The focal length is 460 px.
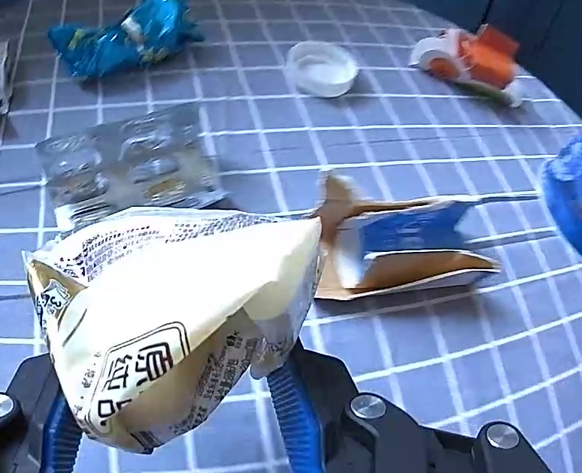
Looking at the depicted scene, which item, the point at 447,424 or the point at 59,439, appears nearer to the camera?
the point at 59,439

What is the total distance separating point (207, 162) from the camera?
0.209 meters

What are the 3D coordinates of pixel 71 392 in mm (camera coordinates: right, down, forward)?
(-37, 29, 73)

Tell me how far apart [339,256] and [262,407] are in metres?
0.069

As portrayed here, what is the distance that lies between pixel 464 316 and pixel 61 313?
165mm

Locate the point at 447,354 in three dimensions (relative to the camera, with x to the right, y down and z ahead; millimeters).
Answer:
(67, 48, 182)

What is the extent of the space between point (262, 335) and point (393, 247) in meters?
0.122

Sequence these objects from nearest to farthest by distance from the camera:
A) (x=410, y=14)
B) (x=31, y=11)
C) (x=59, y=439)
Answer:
1. (x=59, y=439)
2. (x=31, y=11)
3. (x=410, y=14)

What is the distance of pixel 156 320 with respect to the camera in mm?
79

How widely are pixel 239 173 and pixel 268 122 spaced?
38mm

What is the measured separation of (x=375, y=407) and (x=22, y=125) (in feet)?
0.694

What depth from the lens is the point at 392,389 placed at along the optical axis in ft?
0.558

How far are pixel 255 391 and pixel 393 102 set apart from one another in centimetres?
18.0

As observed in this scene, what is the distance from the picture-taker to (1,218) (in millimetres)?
173

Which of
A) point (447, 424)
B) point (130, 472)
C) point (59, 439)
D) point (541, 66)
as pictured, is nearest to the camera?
point (59, 439)

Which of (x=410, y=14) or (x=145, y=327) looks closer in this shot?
(x=145, y=327)

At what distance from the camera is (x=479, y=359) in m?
0.184

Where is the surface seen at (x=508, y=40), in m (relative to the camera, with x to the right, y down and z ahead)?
(0.149, -0.121, 0.261)

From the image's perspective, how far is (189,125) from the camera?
198 mm

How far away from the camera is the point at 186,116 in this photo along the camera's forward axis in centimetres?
19.6

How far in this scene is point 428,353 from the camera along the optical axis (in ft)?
0.595

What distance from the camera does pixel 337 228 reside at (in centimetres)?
18.9

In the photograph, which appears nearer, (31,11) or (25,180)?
(25,180)
